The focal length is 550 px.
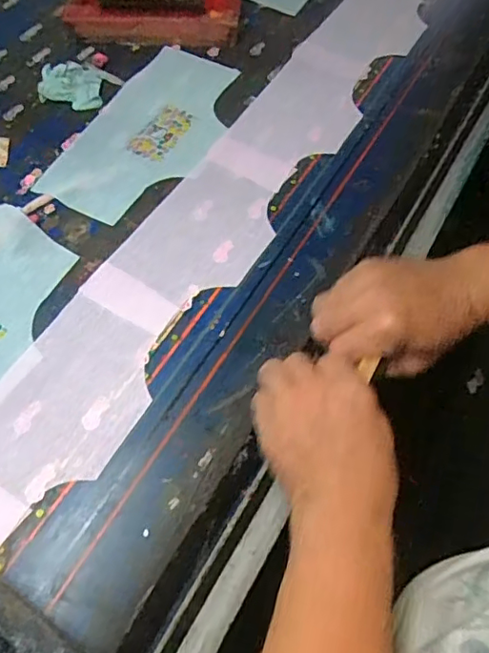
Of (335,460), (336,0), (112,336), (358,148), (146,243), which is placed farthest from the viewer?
(336,0)

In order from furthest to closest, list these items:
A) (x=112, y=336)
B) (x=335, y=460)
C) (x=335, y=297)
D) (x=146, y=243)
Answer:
1. (x=146, y=243)
2. (x=112, y=336)
3. (x=335, y=297)
4. (x=335, y=460)

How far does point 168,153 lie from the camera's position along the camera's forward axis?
68.3 centimetres

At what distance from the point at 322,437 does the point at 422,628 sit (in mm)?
131

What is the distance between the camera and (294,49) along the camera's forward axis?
81.9cm

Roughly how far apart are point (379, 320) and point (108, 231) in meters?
0.328

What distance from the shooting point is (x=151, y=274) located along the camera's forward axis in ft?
1.946

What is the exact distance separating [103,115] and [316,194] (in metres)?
0.303

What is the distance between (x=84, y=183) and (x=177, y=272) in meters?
0.179

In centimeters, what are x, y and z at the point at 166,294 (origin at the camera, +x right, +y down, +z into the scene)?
(-8.4, -3.6, 58.4)

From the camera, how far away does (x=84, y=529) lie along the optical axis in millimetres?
470

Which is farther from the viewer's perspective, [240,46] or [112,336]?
[240,46]

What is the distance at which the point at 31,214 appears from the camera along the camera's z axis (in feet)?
1.983

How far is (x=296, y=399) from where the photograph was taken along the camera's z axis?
0.421 m

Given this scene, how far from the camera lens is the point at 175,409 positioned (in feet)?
1.724

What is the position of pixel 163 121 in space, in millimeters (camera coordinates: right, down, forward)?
(-108, -274, 709)

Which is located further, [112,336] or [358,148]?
[358,148]

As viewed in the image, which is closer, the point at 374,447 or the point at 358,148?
the point at 374,447

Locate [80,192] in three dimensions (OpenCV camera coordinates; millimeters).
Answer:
(-200, -165, 646)

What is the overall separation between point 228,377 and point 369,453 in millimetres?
182

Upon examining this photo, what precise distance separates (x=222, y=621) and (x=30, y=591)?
0.517 ft

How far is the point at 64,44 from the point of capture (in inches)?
29.99

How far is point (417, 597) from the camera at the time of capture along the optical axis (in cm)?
42.8
